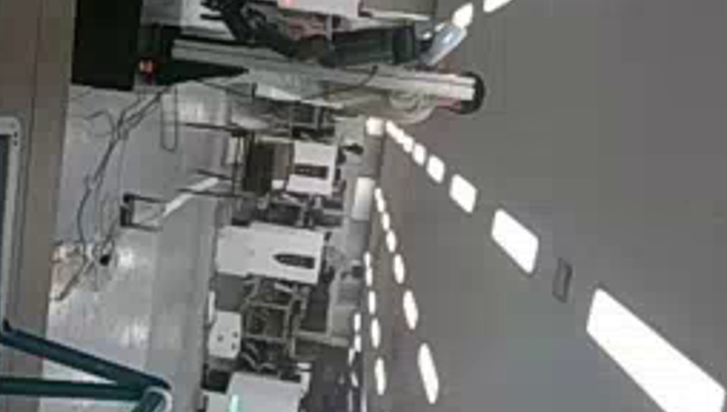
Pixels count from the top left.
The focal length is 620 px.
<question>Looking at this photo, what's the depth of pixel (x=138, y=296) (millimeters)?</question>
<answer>The depth is 3702 millimeters.</answer>
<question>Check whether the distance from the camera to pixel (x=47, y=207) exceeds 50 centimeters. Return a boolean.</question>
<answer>true</answer>
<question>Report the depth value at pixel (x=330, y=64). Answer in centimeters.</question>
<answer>Close to 216.6 centimeters.</answer>
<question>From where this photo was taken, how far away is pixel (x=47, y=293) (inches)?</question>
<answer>About 30.1 inches.</answer>
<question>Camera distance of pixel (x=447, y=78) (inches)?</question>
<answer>I'd estimate 92.5 inches.</answer>
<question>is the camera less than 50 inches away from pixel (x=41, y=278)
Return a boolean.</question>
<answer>true</answer>
